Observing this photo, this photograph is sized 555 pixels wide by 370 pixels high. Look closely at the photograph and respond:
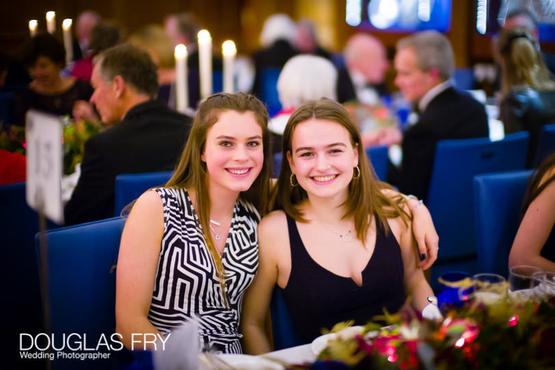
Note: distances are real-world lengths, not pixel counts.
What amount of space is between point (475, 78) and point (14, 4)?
5.07 m

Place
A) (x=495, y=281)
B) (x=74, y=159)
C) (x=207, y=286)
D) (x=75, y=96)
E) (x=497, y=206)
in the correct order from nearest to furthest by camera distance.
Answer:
(x=495, y=281), (x=207, y=286), (x=497, y=206), (x=74, y=159), (x=75, y=96)

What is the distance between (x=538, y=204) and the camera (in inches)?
78.2

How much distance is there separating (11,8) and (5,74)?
350 mm

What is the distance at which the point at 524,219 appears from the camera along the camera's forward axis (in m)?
2.01

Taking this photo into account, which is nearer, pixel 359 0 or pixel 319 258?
pixel 319 258

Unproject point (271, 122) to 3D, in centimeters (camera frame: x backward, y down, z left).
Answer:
(-379, -44, 4)

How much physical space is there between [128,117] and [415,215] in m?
1.47

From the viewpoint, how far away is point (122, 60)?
2789 millimetres

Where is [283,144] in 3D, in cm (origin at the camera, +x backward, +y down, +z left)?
(-187, -14, -2)

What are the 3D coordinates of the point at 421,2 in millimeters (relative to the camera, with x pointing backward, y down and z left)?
(-7363, -2497, -1964)

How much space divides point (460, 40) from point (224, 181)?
20.4 ft

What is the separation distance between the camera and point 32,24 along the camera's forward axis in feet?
8.38

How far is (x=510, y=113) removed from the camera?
3562mm

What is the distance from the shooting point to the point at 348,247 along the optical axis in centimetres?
181

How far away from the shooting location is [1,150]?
7.57ft

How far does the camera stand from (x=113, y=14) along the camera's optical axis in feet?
27.0

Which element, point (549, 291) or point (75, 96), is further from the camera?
point (75, 96)

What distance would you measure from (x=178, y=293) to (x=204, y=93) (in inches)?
75.9

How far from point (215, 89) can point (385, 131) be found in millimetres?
2880

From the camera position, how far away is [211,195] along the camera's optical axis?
1800 mm

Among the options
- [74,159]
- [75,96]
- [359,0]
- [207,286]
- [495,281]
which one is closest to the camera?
[495,281]

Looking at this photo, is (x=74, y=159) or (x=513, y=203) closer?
(x=513, y=203)
